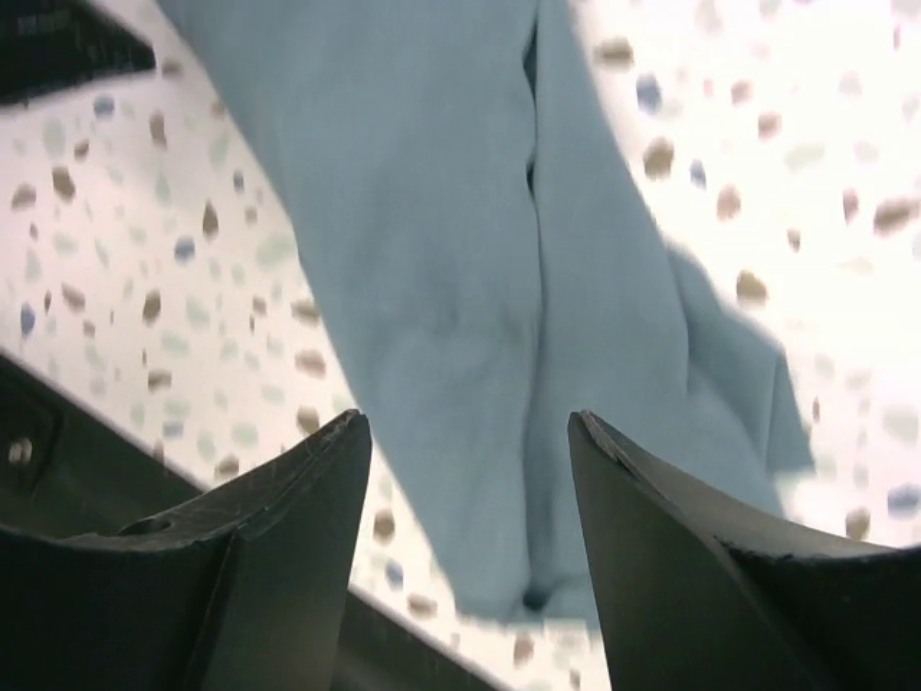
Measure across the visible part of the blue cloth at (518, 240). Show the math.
Physical span ≈ 16.8 cm
Endpoints: (331, 333), (632, 184)
Span in pixels = √((632 − 331)² + (333 − 184)²) = 336 px
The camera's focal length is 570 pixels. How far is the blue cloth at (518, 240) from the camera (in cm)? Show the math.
Distance from the camera = focal length × physical span ÷ span in pixels = 570 × 16.8 ÷ 336 = 28.5 cm
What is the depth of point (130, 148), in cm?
34.4
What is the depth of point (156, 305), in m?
0.358
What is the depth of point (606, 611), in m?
0.109
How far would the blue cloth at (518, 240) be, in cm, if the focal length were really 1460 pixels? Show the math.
Distance from the camera = focal length × physical span ÷ span in pixels = 1460 × 16.8 ÷ 336 = 73.0 cm
